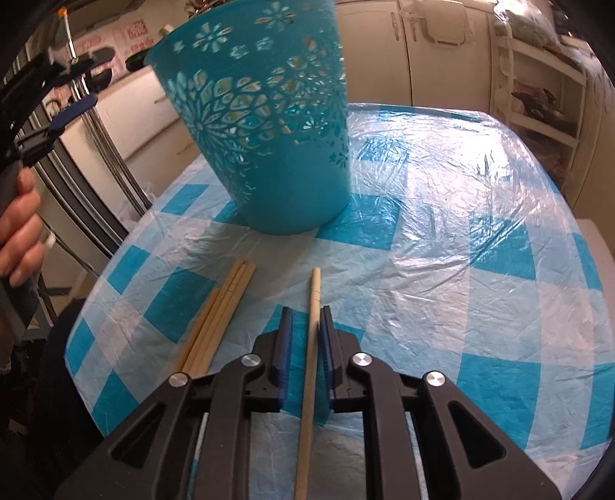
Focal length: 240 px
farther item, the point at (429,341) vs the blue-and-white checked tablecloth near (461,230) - the blue-and-white checked tablecloth near (461,230)
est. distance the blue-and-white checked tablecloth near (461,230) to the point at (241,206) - 16.4 cm
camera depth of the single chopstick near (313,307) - 13.2 cm
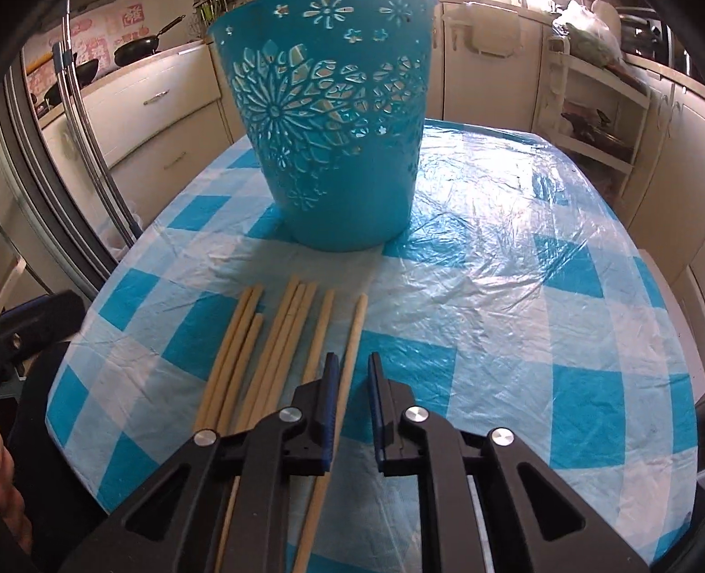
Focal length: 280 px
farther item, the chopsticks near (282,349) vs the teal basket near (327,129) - the chopsticks
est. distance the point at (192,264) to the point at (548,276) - 26.3 cm
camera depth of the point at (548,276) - 15.2 cm
